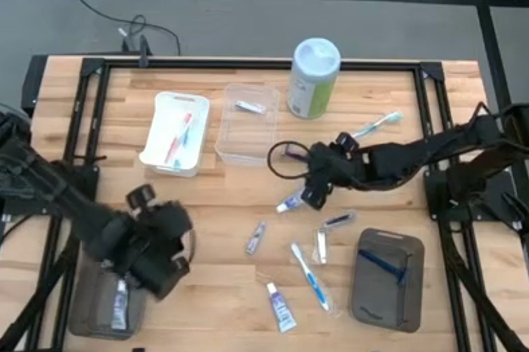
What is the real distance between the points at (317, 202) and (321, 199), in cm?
1.2
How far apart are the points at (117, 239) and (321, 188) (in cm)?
47.1
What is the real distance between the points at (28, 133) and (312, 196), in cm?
55.6
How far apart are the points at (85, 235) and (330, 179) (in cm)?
43.6
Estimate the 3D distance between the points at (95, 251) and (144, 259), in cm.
7.8
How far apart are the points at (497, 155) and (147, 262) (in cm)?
63.7
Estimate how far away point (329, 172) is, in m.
0.80
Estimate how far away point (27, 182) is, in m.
0.61
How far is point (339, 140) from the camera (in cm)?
95.5
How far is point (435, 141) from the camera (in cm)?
73.4
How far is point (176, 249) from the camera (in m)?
0.77
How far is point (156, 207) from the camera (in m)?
0.80
